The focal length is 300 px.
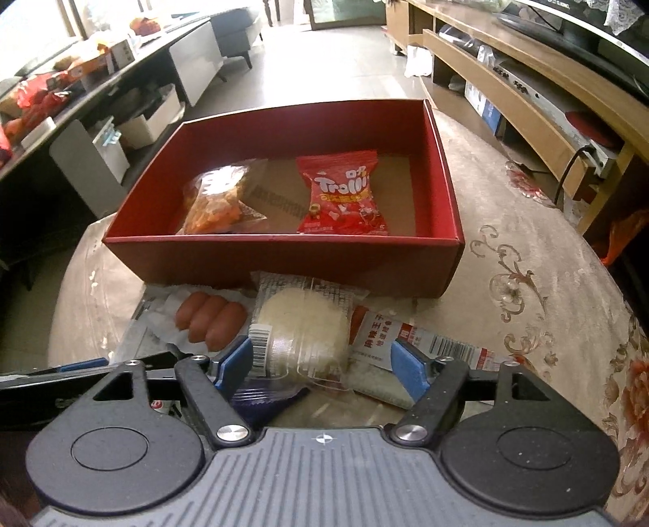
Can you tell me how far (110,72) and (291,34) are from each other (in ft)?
6.404

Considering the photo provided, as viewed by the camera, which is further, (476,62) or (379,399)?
(476,62)

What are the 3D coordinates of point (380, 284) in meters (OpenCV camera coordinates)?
(0.040, 0.008, 0.210)

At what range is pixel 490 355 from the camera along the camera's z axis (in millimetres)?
180

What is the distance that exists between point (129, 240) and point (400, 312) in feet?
0.717

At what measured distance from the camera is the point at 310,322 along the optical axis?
0.571ft

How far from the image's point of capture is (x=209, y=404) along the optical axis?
6.7cm

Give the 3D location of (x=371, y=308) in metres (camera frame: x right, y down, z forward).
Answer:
(0.036, 0.026, 0.223)

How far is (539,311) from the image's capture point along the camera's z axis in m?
0.197

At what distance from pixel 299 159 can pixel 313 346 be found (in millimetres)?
188

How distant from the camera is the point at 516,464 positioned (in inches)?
1.57

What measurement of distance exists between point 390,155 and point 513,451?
31.2 centimetres

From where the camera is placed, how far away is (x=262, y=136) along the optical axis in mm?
309

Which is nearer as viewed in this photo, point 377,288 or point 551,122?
point 377,288

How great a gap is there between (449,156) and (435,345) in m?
0.220

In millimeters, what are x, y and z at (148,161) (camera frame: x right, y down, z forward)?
(-490, -314, 703)

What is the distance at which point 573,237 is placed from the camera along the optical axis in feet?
0.733

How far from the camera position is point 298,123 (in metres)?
0.293

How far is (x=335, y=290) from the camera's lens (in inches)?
7.58

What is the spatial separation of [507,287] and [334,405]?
0.534 feet

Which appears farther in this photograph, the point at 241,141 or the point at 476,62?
the point at 476,62

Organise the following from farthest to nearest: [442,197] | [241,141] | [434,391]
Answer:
[241,141] → [442,197] → [434,391]

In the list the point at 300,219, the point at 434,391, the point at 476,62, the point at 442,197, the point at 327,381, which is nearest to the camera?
the point at 434,391
